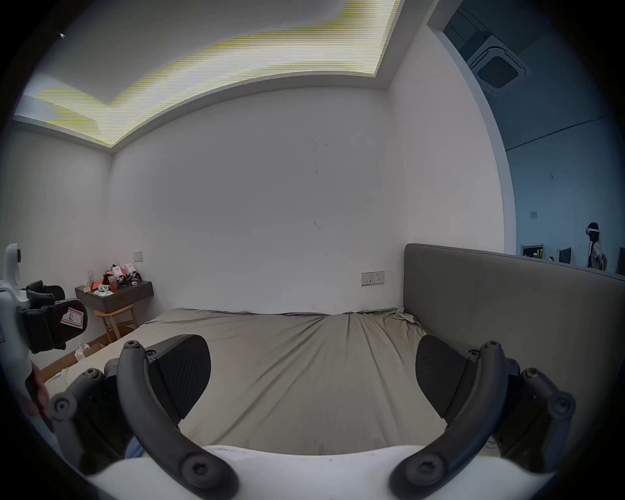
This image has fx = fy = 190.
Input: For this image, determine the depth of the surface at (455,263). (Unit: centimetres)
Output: 68.3cm
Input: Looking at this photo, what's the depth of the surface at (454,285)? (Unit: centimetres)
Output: 68.4cm
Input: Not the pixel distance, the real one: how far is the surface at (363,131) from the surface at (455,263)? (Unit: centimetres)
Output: 114.3cm
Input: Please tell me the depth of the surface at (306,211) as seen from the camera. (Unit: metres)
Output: 1.270m
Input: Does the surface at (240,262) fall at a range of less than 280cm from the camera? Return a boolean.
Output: true
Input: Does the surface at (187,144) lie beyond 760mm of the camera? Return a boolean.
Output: true
